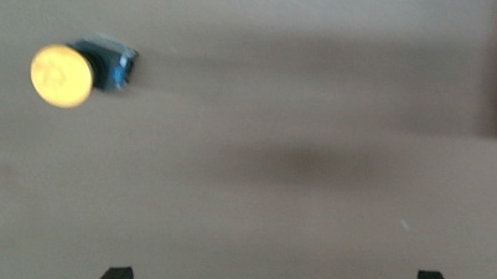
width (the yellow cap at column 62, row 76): 3.8 centimeters
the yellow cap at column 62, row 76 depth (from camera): 30.2 centimeters
